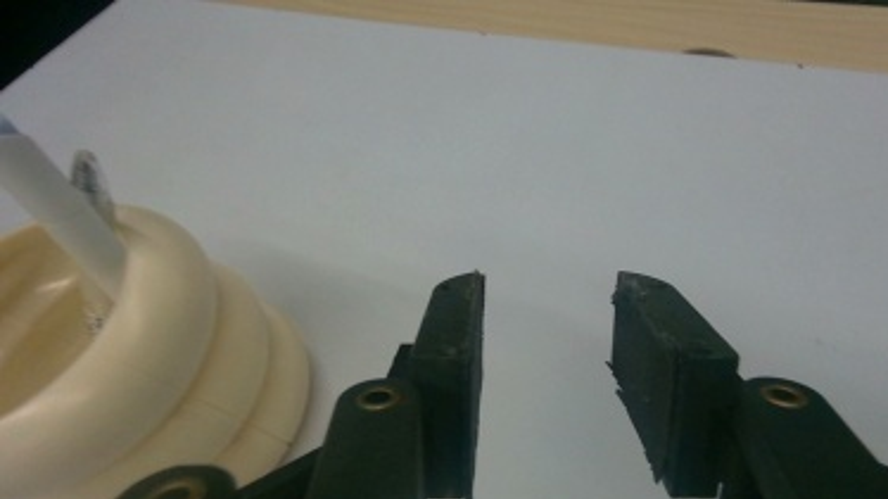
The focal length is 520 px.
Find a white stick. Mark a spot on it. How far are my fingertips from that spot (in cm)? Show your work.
Where the fingertips would meet: at (542, 324), depth ≈ 11.2 cm
White stick: at (32, 179), depth ≈ 13.5 cm
Ahead = object depth - fingertip depth = 13.5 - 11.2 = 2.3 cm
Right of the fingertips ≈ -13.3 cm
Down from the fingertips ≈ -3.6 cm
Straight-line distance = √(ahead² + right² + down²) = √(2.3² + (-13.3)² + (-3.6)²) = 14.0 cm
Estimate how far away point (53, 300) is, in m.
0.194
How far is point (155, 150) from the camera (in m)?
0.365
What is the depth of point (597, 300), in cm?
23.1
